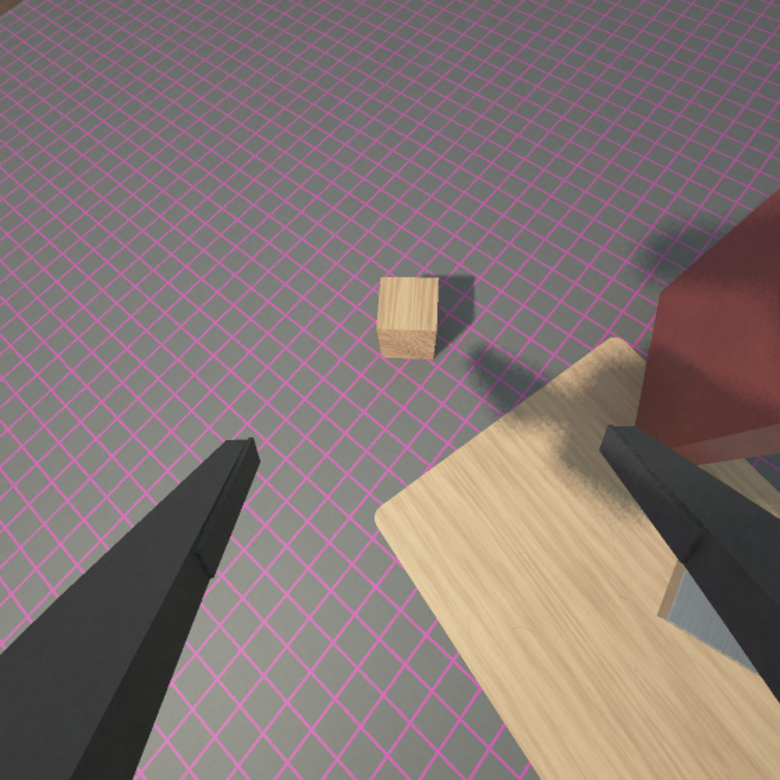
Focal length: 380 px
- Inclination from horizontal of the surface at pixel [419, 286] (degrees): 0°
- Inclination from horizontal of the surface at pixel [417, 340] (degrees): 90°
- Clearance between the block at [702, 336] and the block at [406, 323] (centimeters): 13.4 cm
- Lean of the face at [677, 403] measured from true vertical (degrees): 0°
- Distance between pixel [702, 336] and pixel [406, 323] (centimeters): 15.7 cm
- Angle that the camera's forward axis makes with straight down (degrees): 18°
